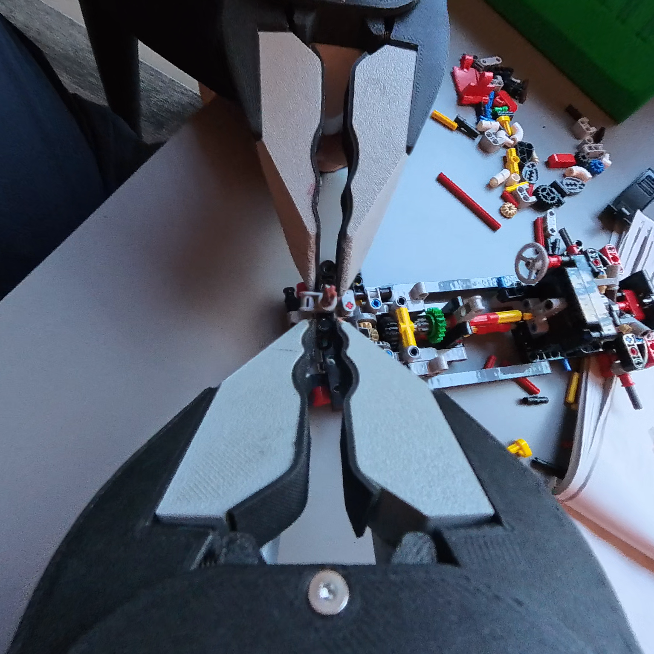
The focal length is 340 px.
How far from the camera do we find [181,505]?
0.205ft

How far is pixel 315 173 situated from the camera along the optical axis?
0.486 feet

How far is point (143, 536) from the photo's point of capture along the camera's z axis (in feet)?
0.188

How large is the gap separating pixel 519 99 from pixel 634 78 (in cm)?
9.4

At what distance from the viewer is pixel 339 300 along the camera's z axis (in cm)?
17.9

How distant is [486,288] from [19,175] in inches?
12.19

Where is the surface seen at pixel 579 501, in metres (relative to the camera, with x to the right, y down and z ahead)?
(0.147, 0.103, 0.191)

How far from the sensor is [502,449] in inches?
2.99

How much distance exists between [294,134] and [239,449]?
127mm

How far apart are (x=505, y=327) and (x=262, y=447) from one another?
0.199 m

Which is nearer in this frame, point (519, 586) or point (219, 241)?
point (519, 586)

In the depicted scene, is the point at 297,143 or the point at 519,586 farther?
the point at 297,143

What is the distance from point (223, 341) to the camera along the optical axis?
0.676 feet

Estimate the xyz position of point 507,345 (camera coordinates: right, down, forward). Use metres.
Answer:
(0.127, 0.015, 0.240)

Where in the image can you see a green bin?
[603, 13]

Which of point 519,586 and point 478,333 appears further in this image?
point 478,333

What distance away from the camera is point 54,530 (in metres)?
0.157

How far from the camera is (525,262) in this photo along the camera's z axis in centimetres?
20.8
